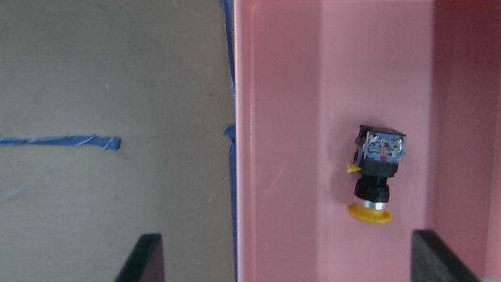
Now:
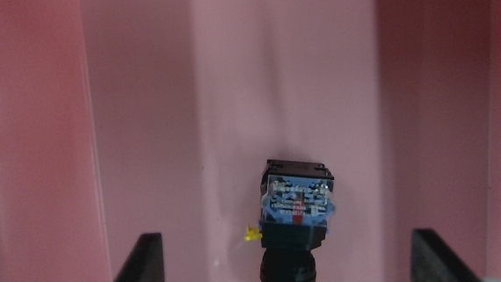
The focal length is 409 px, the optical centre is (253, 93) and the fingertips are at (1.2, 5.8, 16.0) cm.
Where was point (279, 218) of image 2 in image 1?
[372, 157]
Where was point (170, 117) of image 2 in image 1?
[302, 96]
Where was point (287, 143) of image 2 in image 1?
[372, 115]
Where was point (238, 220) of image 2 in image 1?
[339, 162]
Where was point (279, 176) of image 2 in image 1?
[374, 132]
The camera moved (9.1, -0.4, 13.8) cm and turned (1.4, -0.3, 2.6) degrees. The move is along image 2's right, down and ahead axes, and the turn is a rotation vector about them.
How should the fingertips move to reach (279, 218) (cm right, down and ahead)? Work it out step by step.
Match in image 1: (372, 157)
Lens distortion: small
Corrected for the turn = (372, 157) rotated by (-1.4, 0.3, -2.6) degrees = (378, 162)
Parallax in x = 378 - 279 = 99 px
Pixels from centre = 378 - 253 = 125 px
Depth = (focal length * move right - pixels from centre * move ahead) / parallax = (409 * 9.1 - 125 * 13.8) / 99 = (3721.9 - 1725) / 99 = 1996.9 / 99 = 20.2 cm
Right of the camera = (x - centre x) * depth / focal length = (279 - 253) * 20.2 / 409 = 1.3 cm
Down from the camera = (y - centre y) * depth / focal length = (218 - 93) * 20.2 / 409 = 6.2 cm
Offset = (right, down, depth) - fingertips = (1.3, 6.2, 20.2) - (1.2, 5.8, 16.0) = (0.1, 0.4, 4.2) cm
Between the fingers? no
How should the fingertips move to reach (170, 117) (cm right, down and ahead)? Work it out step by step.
Match in image 1: (302, 96)
Lens distortion: small
Corrected for the turn = (302, 96) rotated by (-1.4, 0.3, -2.6) degrees = (305, 104)
Parallax in x = 305 - 170 = 135 px
Pixels from centre = 305 - 253 = 52 px
Depth = (focal length * move right - pixels from centre * move ahead) / parallax = (409 * 9.1 - 52 * 13.8) / 135 = (3721.9 - 717.6) / 135 = 3004.3 / 135 = 22.3 cm
Right of the camera = (x - centre x) * depth / focal length = (170 - 253) * 22.3 / 409 = -4.5 cm
Down from the camera = (y - centre y) * depth / focal length = (117 - 93) * 22.3 / 409 = 1.3 cm
Offset = (right, down, depth) - fingertips = (-4.5, 1.3, 22.3) - (1.2, 5.8, 16.0) = (-5.7, -4.5, 6.3) cm
Between the fingers? no
